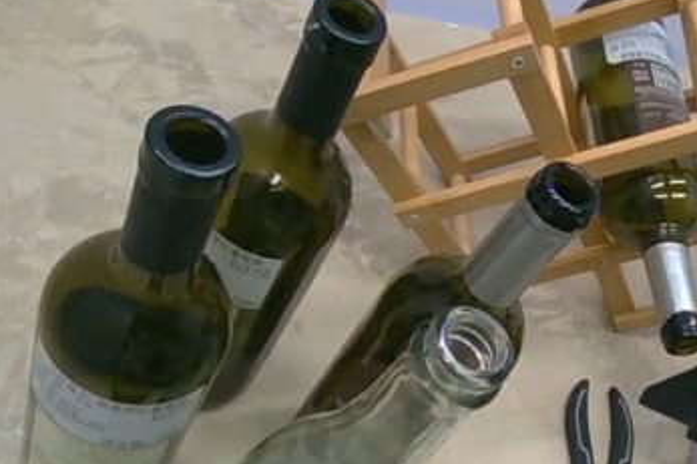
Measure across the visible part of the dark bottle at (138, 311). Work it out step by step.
Real span ≈ 7.0 cm
Edge pixels: (40, 301), (227, 321)
Apparent span = √((227 − 40)² + (321 − 301)²) = 188 px
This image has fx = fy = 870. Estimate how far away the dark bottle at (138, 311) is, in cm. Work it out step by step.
Depth = focal length × real span ÷ apparent span = 870 × 7.0 ÷ 188 = 32.4 cm
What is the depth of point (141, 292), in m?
0.31
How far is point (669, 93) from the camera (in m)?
0.60
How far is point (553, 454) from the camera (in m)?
0.65
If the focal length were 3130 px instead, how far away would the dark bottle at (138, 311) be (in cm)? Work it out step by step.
Depth = focal length × real span ÷ apparent span = 3130 × 7.0 ÷ 188 = 116.5 cm
